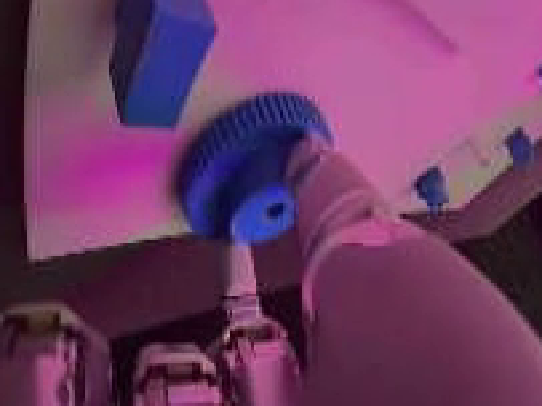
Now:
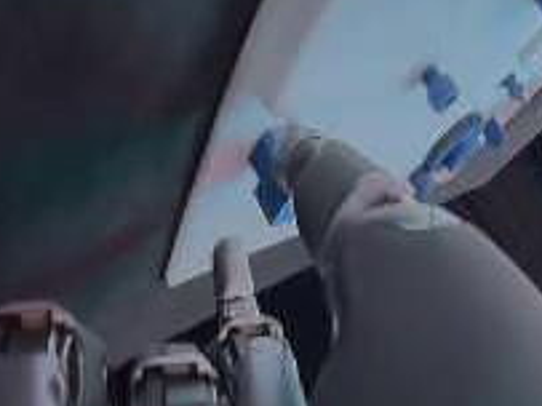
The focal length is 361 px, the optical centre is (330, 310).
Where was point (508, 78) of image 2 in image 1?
out of view
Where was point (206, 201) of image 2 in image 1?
[62, 104]
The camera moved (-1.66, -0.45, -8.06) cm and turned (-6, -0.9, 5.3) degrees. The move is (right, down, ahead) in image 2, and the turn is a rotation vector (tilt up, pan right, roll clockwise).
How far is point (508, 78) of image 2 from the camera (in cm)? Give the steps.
In image 1: out of view, so can't triangulate
Estimated depth ≈ 24.6 cm
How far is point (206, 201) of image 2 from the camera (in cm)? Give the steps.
In image 1: (62, 104)
Lens distortion: too large to triangulate
Estimated depth ≈ 14.7 cm
